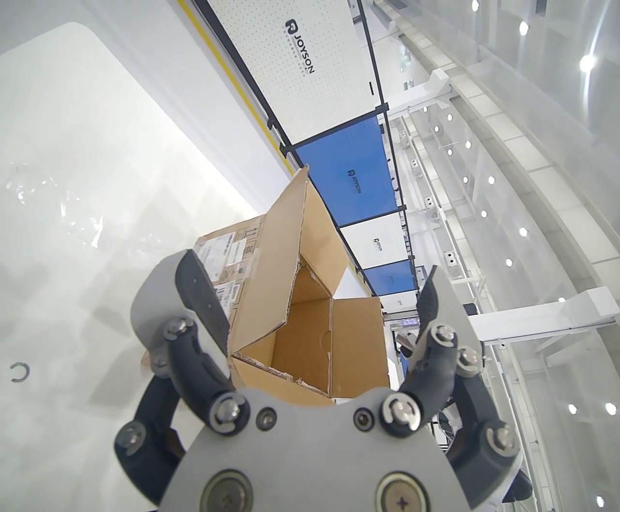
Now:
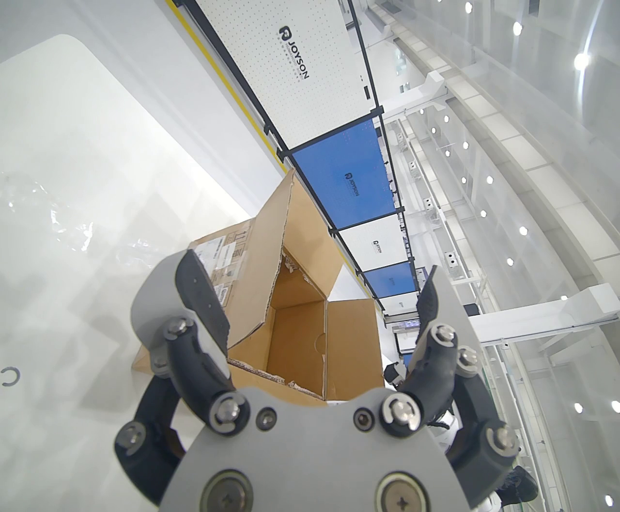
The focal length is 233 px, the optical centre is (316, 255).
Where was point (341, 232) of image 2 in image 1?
[342, 228]
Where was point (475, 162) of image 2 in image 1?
[477, 161]
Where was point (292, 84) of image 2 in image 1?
[297, 78]
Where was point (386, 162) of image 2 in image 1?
[389, 159]
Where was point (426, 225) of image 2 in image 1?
[426, 224]
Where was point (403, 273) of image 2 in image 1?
[402, 271]
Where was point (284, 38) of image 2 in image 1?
[290, 31]
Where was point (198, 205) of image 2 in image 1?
[206, 200]
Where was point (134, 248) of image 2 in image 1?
[144, 243]
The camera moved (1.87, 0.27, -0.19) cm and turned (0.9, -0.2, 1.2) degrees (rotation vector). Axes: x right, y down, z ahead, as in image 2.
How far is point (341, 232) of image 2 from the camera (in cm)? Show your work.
In image 1: (342, 228)
Lens distortion: small
With the camera's turn undone = (342, 228) rotated by (-0.9, 0.2, -1.2) degrees = (342, 231)
Disparity in x = 342 - 341 = 1 px, too small to triangulate
Estimated depth ~ 359.0 cm
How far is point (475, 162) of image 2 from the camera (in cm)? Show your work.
In image 1: (477, 161)
Lens distortion: small
With the camera's turn undone = (477, 161) rotated by (-0.9, 0.2, -1.2) degrees = (475, 162)
Disparity in x = 475 - 475 = 0 px, too small to triangulate
Estimated depth ~ 569.6 cm
